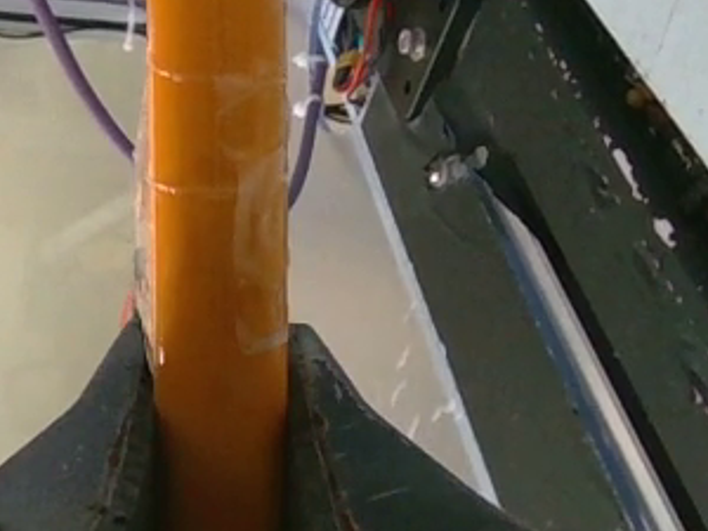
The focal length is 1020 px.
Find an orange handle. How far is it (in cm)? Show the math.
Pixel: (218, 114)
Endpoints: (147, 113), (286, 113)
Apparent span = 286 - 147 = 139 px
Actual span ~ 1.4 cm
Distance = focal length * actual span / apparent span = 1020 * 1.4 / 139 = 10.3 cm
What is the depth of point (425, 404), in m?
0.403
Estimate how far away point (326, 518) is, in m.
0.078
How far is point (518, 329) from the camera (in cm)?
34.0
